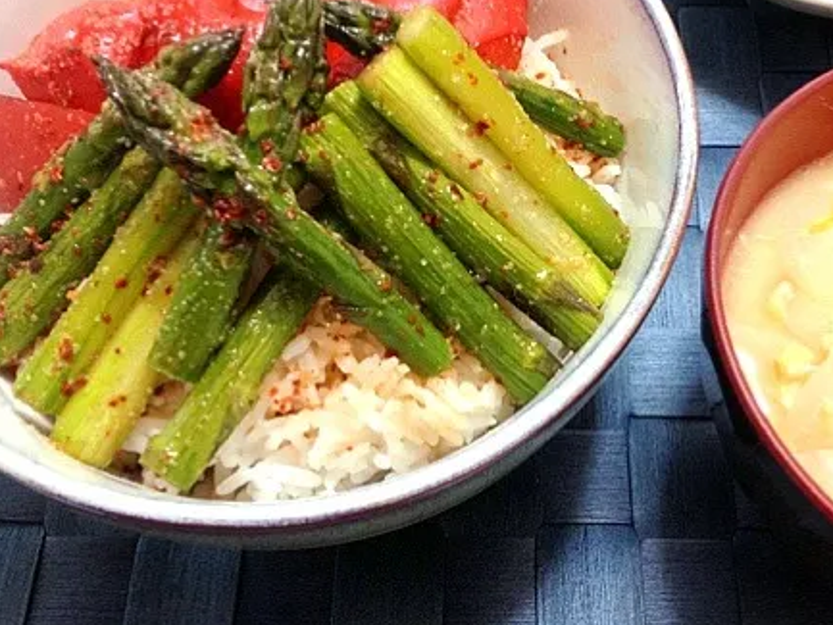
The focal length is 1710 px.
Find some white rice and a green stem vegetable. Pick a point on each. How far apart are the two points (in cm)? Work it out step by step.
White rice: at (362, 389), depth ≈ 31.1 cm
Green stem vegetable: at (270, 145), depth ≈ 31.1 cm
Offset across the image ≈ 4.7 cm
Depth offset = 31.1 - 31.1 = 0.0 cm
Distance = sqrt(offset across the image^2 + depth offset^2) = sqrt(4.7^2 + 0.0^2) = 4.7 cm
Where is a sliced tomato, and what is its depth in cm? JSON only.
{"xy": [208, 2], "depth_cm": 34.5}
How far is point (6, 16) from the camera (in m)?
0.35
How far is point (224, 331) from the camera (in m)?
0.31
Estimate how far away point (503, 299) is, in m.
0.32
